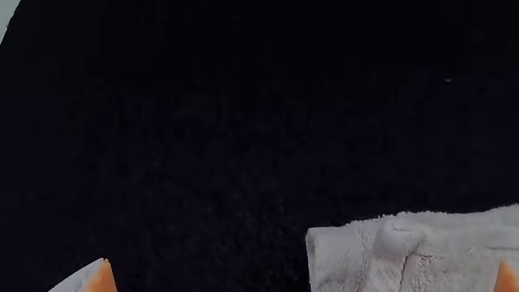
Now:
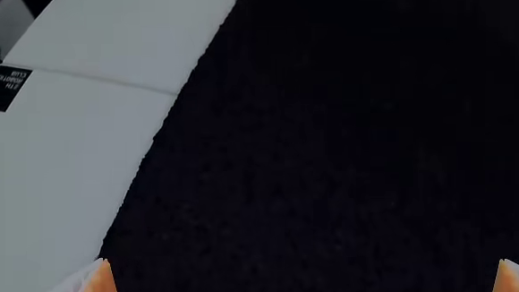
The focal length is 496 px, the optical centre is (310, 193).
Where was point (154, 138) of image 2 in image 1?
out of view
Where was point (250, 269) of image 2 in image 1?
[38, 286]
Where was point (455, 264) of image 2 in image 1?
[243, 209]
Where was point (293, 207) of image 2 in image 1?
[62, 208]
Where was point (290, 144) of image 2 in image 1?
[52, 145]
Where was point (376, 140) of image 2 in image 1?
[132, 103]
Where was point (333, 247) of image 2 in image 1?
[104, 237]
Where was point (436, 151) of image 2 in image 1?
[200, 89]
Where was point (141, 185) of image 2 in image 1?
out of view
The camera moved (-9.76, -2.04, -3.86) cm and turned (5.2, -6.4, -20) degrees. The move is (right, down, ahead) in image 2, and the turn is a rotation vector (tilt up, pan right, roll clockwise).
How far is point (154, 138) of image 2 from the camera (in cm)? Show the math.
Same point in image 1: out of view, so can't triangulate
Estimated depth ≈ 30.7 cm
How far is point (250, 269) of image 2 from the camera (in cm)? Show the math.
Same point in image 1: (38, 286)
Lens distortion: too large to triangulate
Estimated depth ≈ 26.8 cm
